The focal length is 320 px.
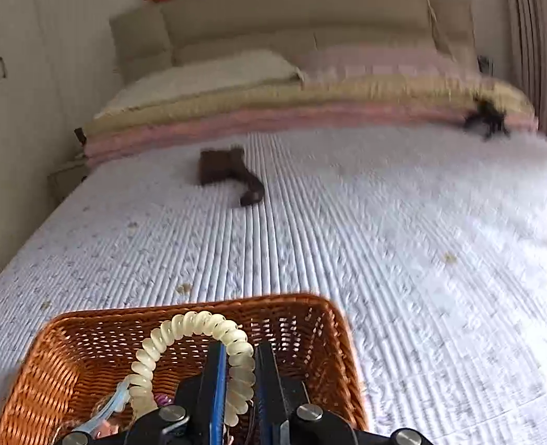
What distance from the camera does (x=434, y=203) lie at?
51.0 centimetres

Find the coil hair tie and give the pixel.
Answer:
(188, 329)

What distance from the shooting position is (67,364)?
0.253 meters

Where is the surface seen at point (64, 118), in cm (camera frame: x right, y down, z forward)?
(-122.9, -68.6, 158.3)

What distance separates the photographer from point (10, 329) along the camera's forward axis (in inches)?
13.06

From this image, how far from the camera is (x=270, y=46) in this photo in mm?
1362

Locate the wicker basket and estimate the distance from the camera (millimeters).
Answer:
[34,391], 199 millimeters

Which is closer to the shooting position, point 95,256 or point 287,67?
point 95,256

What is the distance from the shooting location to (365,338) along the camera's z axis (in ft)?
0.961

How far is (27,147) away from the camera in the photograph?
1.259 metres

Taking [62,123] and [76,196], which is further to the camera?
[62,123]

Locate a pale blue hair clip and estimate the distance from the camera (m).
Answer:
[109, 410], 0.206 m

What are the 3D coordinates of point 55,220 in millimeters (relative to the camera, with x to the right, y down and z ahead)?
(-508, -22, 630)

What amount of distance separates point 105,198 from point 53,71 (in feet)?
4.784

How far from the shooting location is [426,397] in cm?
22.7

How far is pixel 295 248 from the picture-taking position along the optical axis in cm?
43.1

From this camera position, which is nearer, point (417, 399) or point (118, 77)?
point (417, 399)

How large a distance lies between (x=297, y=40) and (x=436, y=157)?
997mm

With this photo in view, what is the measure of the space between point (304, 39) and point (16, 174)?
150.9 cm

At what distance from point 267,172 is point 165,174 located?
25.9 centimetres
